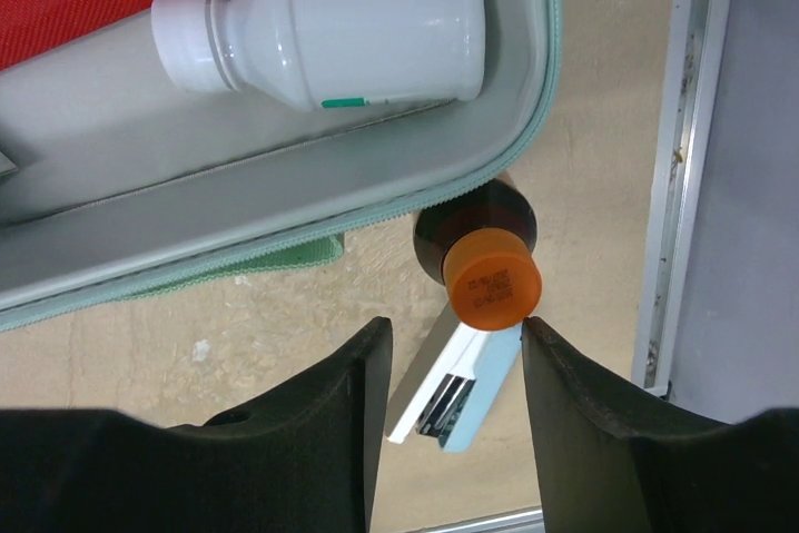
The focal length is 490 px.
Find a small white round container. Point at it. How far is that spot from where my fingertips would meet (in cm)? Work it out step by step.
Where the fingertips would meet: pixel (456, 324), depth ≈ 15.0 cm
Small white round container: pixel (326, 52), depth ≈ 14.4 cm
Forward = object depth - fingertip depth = 14.4 - 15.0 = -0.6 cm
Right of the fingertips ≈ -3.9 cm
Down from the fingertips ≈ -8.2 cm
Distance = sqrt(forward^2 + right^2 + down^2) = sqrt((-0.6)^2 + (-3.9)^2 + (-8.2)^2) = 9.1 cm
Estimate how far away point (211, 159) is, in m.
0.20
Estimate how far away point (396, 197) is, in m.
0.14
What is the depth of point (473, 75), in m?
0.15
